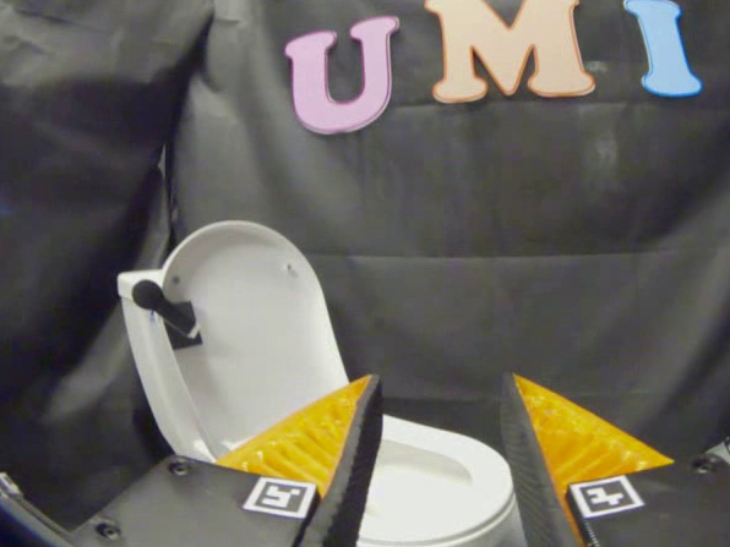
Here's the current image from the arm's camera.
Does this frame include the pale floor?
no

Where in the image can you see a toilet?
<424, 510>

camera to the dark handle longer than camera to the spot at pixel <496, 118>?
no

